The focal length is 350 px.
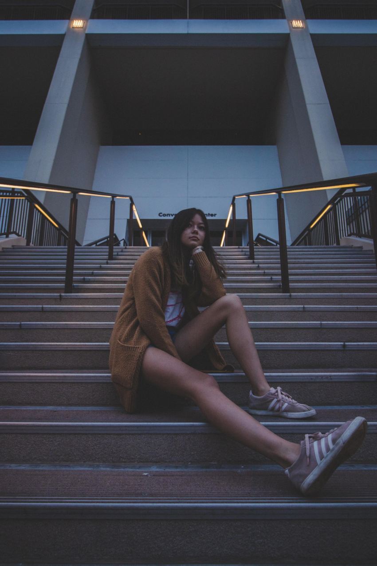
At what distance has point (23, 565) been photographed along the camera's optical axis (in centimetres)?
80

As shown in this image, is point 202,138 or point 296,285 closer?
point 296,285

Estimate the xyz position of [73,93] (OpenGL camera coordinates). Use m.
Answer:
(-2.68, 4.40, -8.12)

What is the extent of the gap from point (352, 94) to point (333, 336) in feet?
35.7

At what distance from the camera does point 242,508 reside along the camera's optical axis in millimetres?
920

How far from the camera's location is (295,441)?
128 cm

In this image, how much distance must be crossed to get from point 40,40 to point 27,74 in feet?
4.11

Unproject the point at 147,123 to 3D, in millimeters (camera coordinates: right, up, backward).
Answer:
(-1365, 5243, -11500)

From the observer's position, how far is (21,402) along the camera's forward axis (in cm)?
157

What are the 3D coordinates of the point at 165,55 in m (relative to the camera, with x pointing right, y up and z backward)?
(-0.58, 5.79, -8.91)

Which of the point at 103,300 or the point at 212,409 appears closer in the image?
the point at 212,409

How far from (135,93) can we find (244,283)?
9358mm

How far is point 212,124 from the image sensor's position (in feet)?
37.7

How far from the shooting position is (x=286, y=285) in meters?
2.77

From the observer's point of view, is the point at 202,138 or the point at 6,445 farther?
the point at 202,138

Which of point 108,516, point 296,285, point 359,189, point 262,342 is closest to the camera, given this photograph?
point 108,516

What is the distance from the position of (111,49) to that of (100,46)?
28 centimetres

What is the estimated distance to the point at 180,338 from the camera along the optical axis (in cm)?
154

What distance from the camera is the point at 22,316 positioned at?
2.37 metres

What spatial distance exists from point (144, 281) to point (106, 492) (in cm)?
74

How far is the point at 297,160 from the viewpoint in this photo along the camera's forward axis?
8.56 m

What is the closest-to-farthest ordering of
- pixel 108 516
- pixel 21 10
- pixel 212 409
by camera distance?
pixel 108 516, pixel 212 409, pixel 21 10

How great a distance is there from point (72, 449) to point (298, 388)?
999mm
